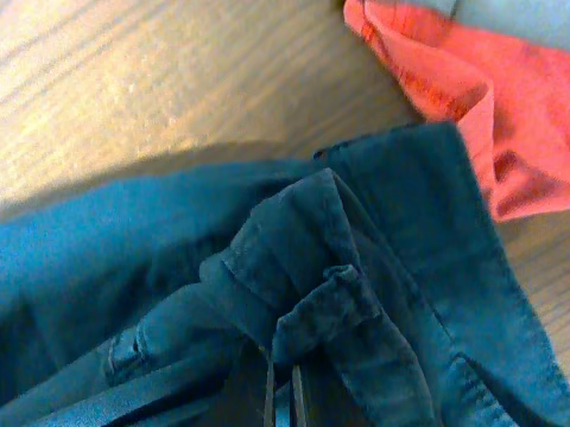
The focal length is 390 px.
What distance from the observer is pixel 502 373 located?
0.138 m

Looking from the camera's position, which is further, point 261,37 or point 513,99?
point 261,37

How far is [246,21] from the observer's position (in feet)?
0.621

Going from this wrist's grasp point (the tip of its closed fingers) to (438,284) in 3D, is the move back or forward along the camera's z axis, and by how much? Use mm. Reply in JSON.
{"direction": "forward", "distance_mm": 47}

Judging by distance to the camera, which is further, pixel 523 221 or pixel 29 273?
pixel 29 273

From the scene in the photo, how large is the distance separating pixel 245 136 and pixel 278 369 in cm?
13.0

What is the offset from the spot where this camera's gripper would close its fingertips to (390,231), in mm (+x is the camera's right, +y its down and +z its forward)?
(40, -28, 49)

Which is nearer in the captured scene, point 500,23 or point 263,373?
point 263,373

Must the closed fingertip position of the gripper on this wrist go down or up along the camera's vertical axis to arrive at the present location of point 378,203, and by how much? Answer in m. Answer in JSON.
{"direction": "up", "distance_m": 0.038}

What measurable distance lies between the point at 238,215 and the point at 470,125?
3.95 inches

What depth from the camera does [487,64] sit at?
0.142 m

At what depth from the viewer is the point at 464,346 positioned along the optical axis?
0.140 metres

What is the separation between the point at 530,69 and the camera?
136 millimetres

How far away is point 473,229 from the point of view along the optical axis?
0.460 ft

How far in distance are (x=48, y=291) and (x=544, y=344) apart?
226 mm

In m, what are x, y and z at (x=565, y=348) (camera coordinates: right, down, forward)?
(0.103, 0.049, 0.141)

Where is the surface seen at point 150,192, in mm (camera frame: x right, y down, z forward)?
(-67, -10, 190)

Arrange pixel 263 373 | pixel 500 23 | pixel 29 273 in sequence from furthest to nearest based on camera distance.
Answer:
1. pixel 29 273
2. pixel 500 23
3. pixel 263 373

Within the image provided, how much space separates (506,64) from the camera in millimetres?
139

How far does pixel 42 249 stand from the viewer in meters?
0.203

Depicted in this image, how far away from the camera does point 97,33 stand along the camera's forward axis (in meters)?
0.212

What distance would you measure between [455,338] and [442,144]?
7.1 centimetres

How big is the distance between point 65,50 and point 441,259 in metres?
0.226

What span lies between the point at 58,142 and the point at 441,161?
0.197 metres

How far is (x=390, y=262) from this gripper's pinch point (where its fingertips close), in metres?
0.062

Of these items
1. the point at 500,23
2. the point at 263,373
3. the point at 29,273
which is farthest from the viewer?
the point at 29,273

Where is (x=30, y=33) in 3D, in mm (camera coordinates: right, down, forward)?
(-152, -107, 225)
